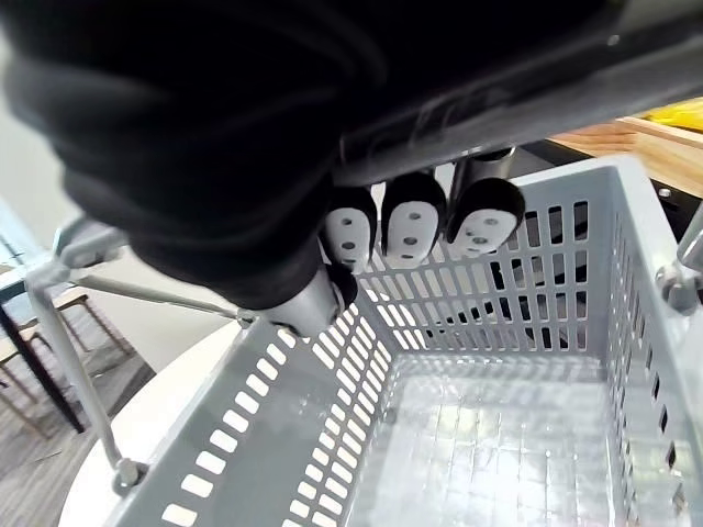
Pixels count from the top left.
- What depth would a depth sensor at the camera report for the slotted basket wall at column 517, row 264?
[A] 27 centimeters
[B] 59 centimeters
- [A]
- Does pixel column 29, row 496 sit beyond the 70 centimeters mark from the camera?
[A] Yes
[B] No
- [A]
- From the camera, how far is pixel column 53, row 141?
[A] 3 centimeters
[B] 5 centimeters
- [B]
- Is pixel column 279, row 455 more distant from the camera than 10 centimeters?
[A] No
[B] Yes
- [B]
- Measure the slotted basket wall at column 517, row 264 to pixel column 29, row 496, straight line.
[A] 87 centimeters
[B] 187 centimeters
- [B]
